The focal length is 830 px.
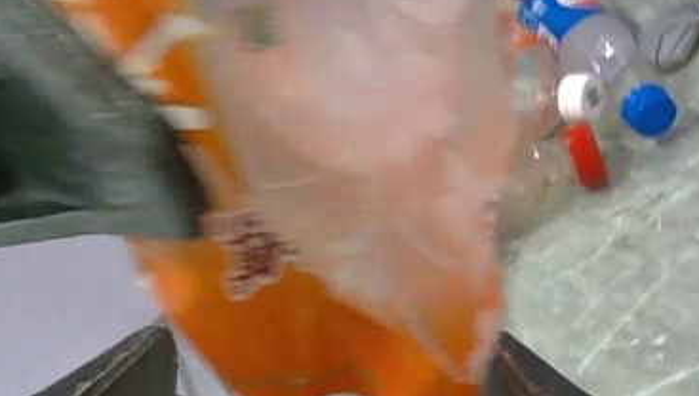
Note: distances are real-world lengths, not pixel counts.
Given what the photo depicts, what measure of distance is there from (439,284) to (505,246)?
464 millimetres

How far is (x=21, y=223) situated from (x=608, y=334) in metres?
0.391

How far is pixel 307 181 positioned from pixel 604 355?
15.68 inches

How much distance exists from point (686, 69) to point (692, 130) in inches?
2.42

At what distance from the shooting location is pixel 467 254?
0.307 ft

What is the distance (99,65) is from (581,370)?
0.408 metres

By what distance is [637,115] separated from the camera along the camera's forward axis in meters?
0.512

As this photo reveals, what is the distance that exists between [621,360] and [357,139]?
39.2cm

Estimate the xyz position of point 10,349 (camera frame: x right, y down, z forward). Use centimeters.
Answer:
(-27.8, 12.4, 67.1)

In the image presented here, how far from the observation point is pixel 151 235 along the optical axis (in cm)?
9.4

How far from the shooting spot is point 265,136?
0.085m

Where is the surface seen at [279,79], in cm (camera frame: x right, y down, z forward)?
(-0.7, -1.2, 8.5)

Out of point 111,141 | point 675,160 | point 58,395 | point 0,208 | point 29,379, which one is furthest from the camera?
point 29,379

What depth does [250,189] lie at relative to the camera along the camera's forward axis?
8.7 centimetres

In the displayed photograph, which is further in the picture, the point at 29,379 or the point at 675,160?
the point at 29,379

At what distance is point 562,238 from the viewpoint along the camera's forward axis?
0.524m

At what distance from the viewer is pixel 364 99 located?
0.293 ft

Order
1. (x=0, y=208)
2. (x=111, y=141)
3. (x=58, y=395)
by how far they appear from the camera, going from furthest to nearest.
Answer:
(x=0, y=208), (x=58, y=395), (x=111, y=141)

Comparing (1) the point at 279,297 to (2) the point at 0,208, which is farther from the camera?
(2) the point at 0,208

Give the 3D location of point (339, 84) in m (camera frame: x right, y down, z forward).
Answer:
(-0.001, -0.012, 0.088)

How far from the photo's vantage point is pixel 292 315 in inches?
4.21

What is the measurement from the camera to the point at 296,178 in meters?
0.086
